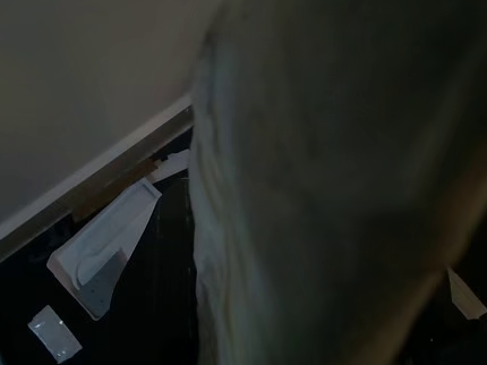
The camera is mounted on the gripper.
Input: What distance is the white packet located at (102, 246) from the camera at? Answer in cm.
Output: 62cm
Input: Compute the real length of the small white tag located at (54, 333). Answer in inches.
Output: 3in
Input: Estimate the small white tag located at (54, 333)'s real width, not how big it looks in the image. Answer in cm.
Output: 4cm
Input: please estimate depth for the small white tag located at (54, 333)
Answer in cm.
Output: 59cm
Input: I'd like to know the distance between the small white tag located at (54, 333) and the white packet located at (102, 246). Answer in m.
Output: 0.13m
